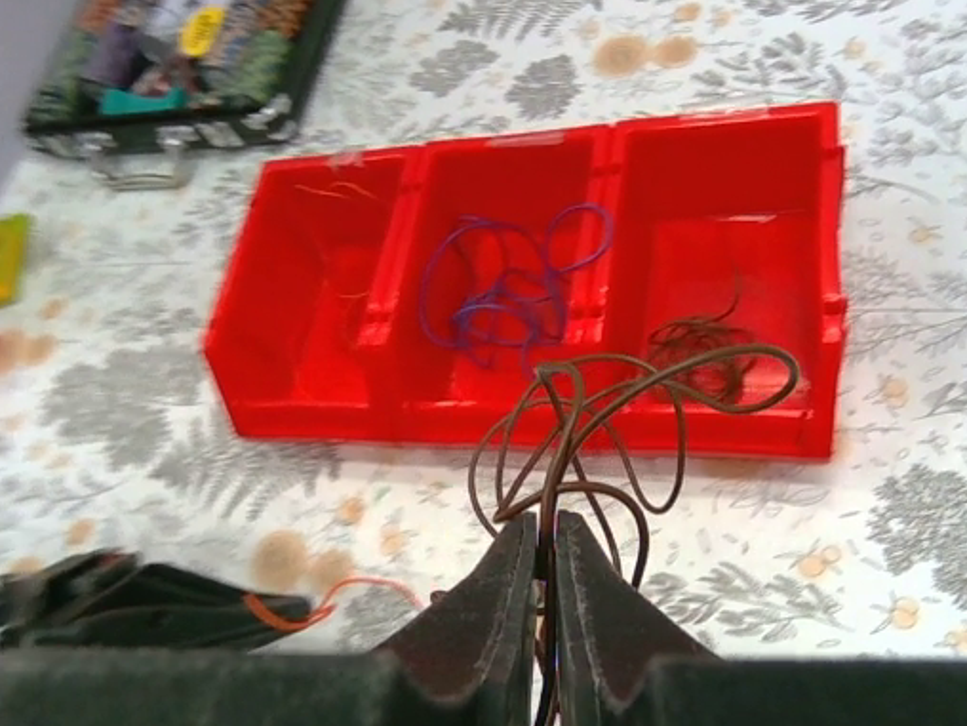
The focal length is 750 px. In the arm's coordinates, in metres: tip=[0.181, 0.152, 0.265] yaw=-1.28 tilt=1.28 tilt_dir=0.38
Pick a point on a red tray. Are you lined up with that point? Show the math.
Red tray: at (316, 345)
Spot straight below the gripper: (694, 662)
Offset right in the picture ≈ -0.245 m
Offset up in the picture ≈ 0.218 m
Picture right, in the arm's axes = (cos(yaw), sin(yaw)) = (cos(-1.28), sin(-1.28)) = (0.287, -0.958)
Picture up, in the arm's axes = (-sin(yaw), cos(yaw)) = (0.958, 0.287)
Move = offset right · picture right + offset up · picture up = -0.245 · (0.287, -0.958) + 0.218 · (0.958, 0.287) = (0.139, 0.297) m
Goal = tip + move = (0.181, 0.152) + (0.139, 0.297) = (0.320, 0.449) m
Distance to move = √(0.139² + 0.297²) = 0.328 m
Lined up (within 0.02 m)? 0.328 ≥ 0.02, so no
